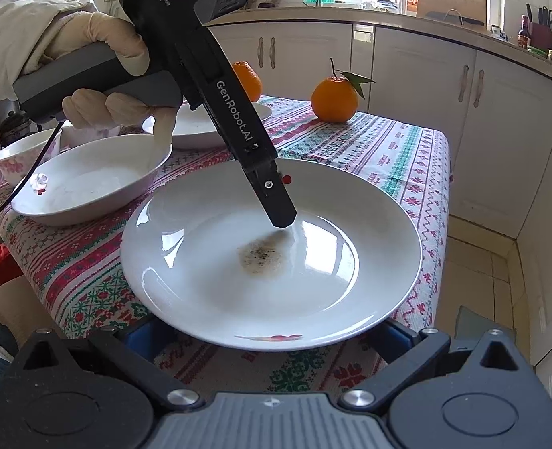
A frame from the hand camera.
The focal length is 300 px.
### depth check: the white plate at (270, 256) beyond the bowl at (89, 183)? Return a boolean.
False

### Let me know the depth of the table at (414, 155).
375 millimeters.

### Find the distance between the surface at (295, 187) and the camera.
216 millimeters.

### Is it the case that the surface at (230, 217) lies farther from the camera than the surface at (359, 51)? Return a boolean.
False

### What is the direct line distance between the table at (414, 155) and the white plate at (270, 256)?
303 millimeters.

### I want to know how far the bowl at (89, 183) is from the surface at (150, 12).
224 millimeters.

